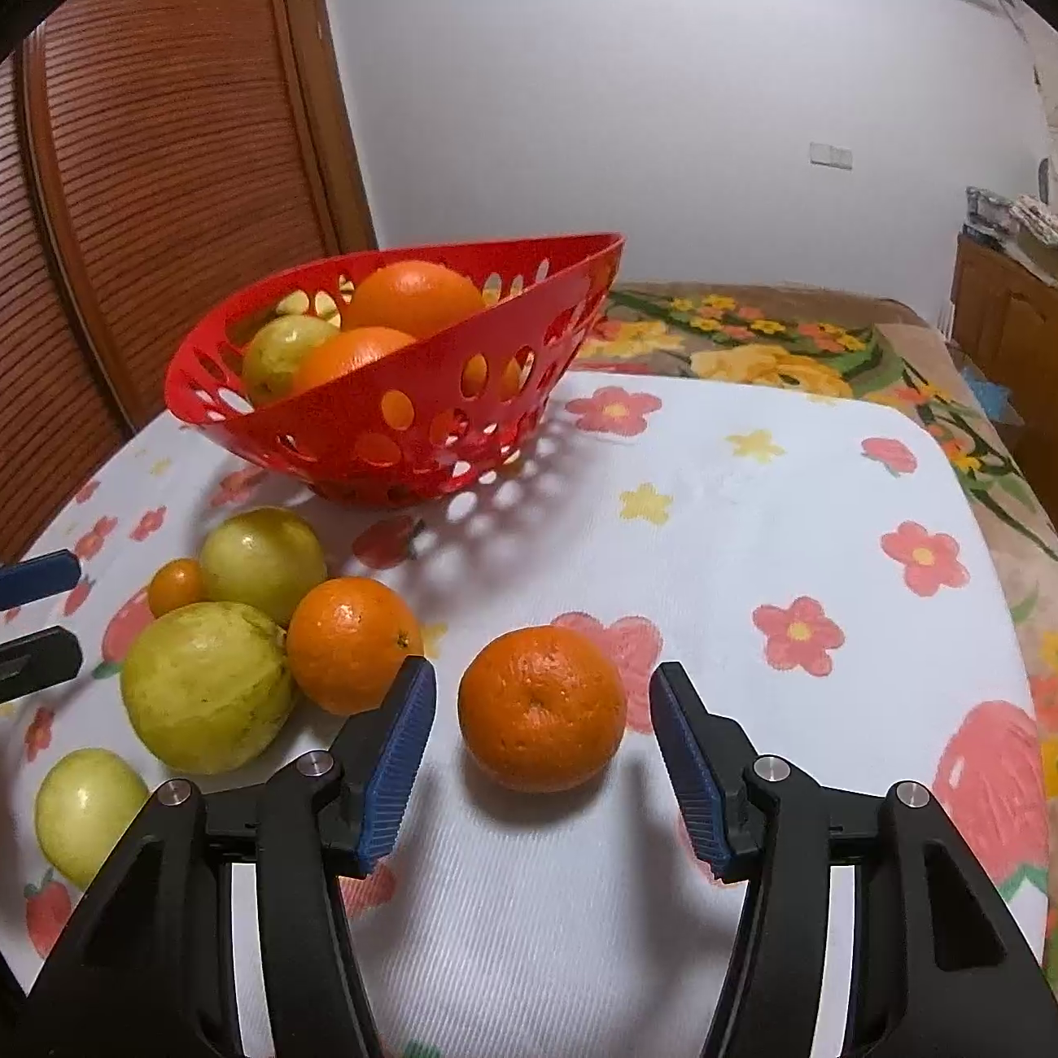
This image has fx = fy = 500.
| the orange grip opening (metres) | 0.04 |
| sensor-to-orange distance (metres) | 0.12 |
